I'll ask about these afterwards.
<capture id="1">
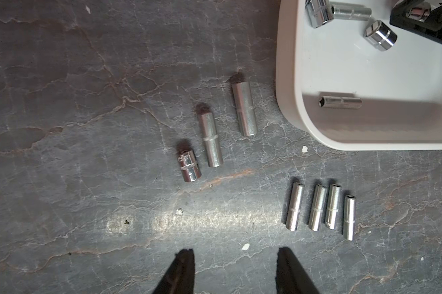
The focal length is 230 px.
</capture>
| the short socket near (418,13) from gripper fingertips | 10.3 inches |
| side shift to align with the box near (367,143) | 4.2 inches to the right |
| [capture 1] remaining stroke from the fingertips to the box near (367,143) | 3.8 inches |
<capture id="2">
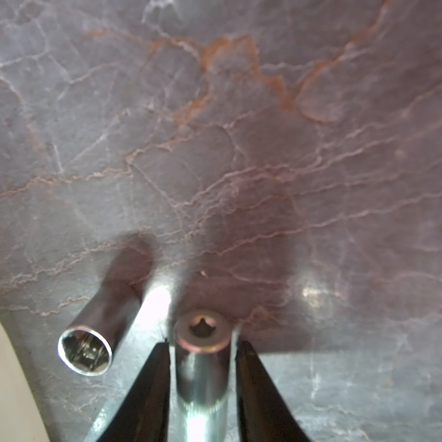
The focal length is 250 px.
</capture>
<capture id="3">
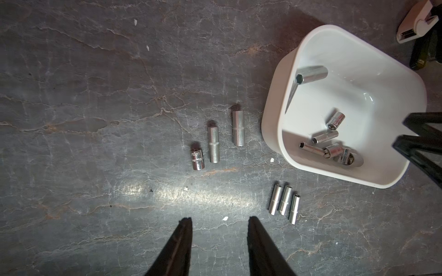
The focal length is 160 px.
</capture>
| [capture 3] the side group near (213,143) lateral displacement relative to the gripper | 0.3 inches to the left |
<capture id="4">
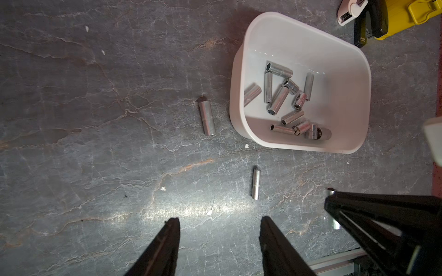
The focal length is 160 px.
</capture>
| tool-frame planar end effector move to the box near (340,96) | 9.4 inches to the right, 0.7 inches up |
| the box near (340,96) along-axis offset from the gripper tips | 9.5 inches |
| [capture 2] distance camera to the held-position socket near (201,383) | 3.2 inches |
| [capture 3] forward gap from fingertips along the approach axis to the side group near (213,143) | 5.2 inches |
